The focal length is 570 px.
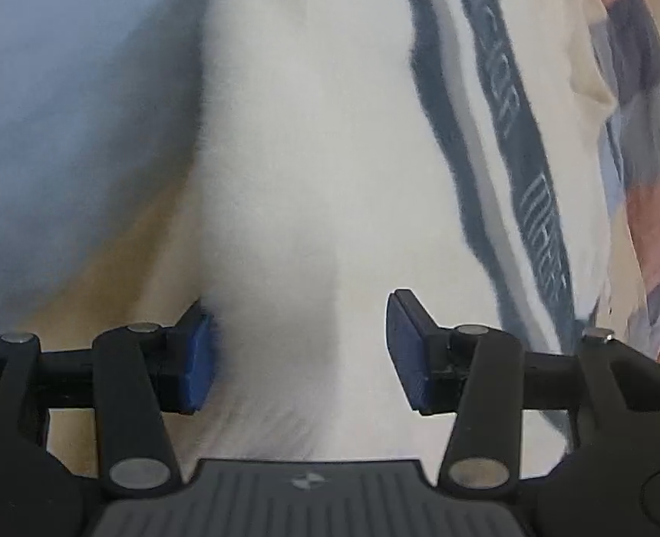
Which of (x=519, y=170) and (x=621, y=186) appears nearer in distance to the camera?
(x=519, y=170)

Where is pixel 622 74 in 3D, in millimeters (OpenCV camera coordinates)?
(481, -296, 816)

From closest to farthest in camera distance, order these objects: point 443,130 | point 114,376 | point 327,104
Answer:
point 114,376 < point 327,104 < point 443,130

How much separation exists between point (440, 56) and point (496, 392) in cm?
26.7

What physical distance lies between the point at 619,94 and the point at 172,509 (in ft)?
3.16

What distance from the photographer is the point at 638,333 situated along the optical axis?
103.6 centimetres

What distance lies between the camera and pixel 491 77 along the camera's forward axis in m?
0.39

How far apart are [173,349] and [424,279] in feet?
0.66

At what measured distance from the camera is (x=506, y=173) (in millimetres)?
412

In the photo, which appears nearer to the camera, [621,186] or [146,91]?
[146,91]

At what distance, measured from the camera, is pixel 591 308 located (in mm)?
614

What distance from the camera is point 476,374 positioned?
9.2 cm

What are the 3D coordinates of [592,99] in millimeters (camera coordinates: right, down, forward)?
(300, -181, 587)

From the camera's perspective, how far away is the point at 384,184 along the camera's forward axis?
0.26m

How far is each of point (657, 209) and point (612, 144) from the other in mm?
192

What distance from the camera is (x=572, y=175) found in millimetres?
547

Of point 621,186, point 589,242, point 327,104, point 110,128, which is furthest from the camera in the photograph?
point 621,186

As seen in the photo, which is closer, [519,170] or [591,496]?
[591,496]

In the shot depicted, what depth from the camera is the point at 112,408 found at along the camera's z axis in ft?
0.26

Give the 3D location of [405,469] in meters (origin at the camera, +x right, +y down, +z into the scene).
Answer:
(0.009, 0.025, 0.067)

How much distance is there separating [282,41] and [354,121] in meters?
0.06

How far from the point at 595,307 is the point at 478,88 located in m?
0.40

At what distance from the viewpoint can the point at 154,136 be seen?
185mm
